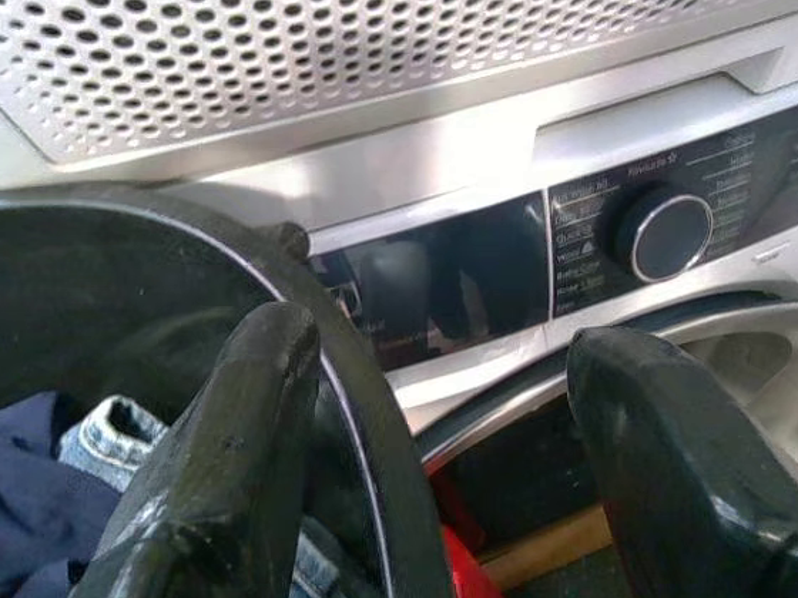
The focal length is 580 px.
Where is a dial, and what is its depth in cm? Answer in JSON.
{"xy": [664, 229], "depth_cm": 29.6}
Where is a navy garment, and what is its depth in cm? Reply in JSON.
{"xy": [16, 516], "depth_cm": 21.7}
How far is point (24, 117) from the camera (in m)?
0.161
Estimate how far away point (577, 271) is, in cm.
30.5
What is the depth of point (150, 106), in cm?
16.9
